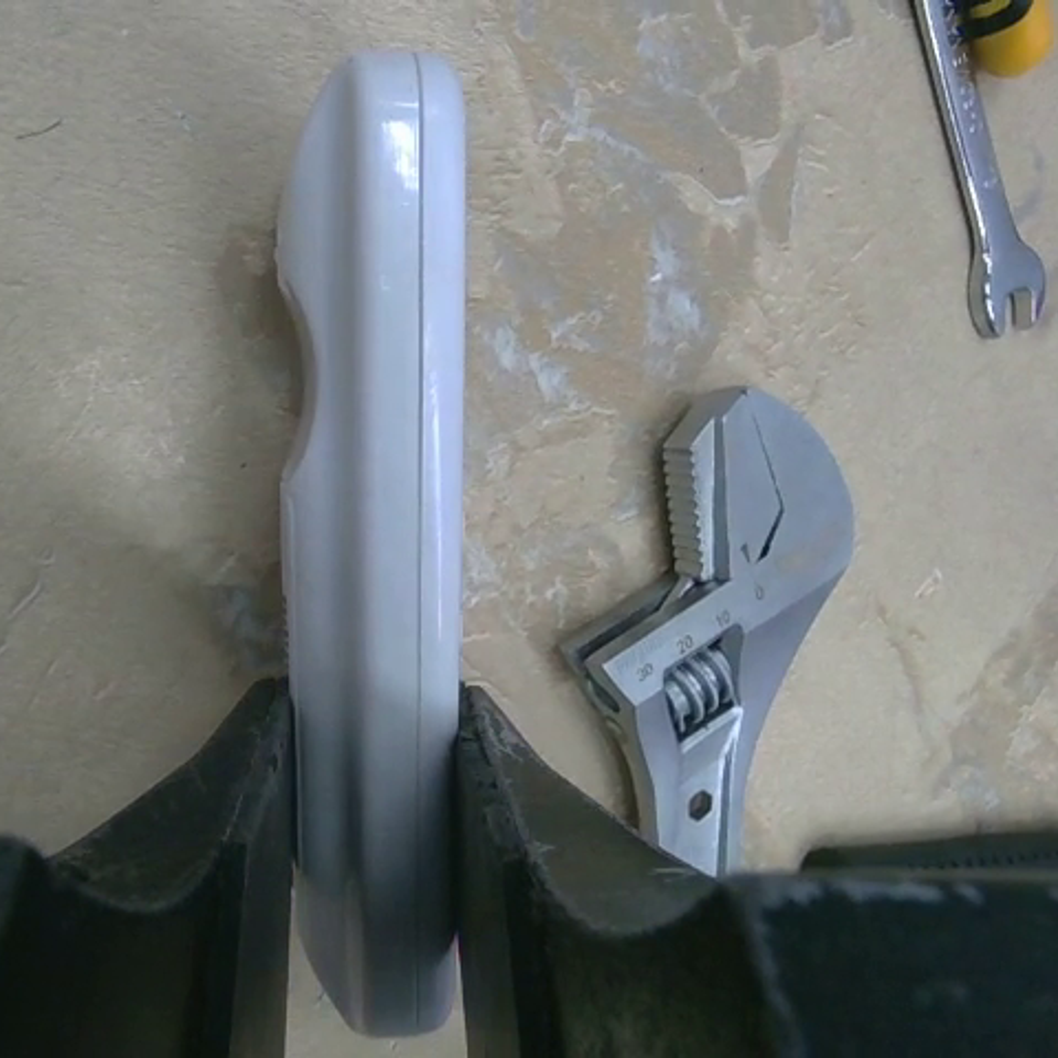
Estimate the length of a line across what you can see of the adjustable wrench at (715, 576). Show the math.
Actual size ≈ 8.3 cm
Edges: (635, 799), (778, 403)
Size in pixels = √((778 - 635)² + (799 - 403)²) = 421 px
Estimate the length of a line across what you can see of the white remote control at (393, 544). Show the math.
Actual size ≈ 2.3 cm
Edges: (283, 544), (461, 544)
Size in pixels = 461 - 283 = 178 px
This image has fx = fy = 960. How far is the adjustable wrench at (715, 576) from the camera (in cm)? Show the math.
Distance from the camera = focal length × actual size / size in pixels = 960 × 8.3 / 421 = 18.9 cm
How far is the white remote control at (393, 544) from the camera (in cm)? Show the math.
Distance from the camera = focal length × actual size / size in pixels = 960 × 2.3 / 178 = 12.4 cm
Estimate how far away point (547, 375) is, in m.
0.178
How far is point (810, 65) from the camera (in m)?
0.192
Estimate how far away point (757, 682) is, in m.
0.196
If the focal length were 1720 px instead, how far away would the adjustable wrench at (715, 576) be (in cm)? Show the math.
Distance from the camera = focal length × actual size / size in pixels = 1720 × 8.3 / 421 = 33.9 cm
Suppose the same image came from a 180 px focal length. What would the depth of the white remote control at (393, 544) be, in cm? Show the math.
Distance from the camera = focal length × actual size / size in pixels = 180 × 2.3 / 178 = 2.3 cm
